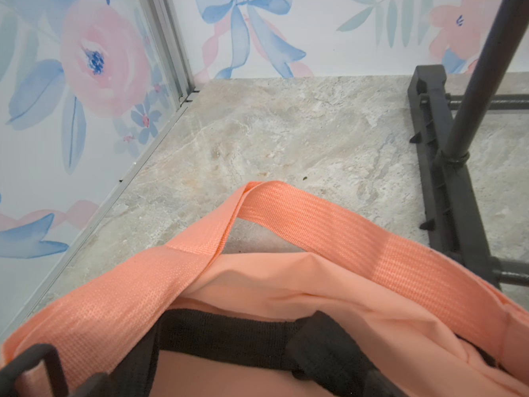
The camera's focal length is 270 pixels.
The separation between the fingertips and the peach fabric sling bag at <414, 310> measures 87mm.
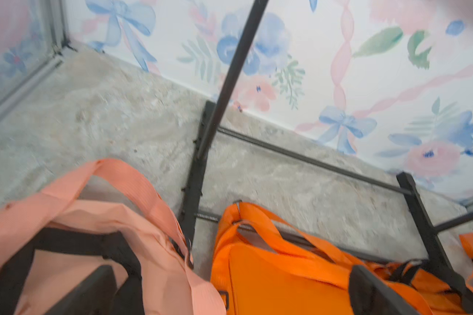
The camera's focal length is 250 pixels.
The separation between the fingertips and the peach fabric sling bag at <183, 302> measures 236mm.
